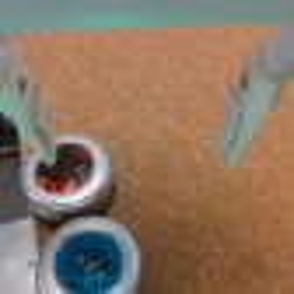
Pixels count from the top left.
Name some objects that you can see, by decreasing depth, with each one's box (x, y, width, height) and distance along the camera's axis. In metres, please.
- black plastic part: [0, 112, 21, 42]; 1.572 m
- silver jar with blue: [35, 217, 109, 77]; 0.233 m

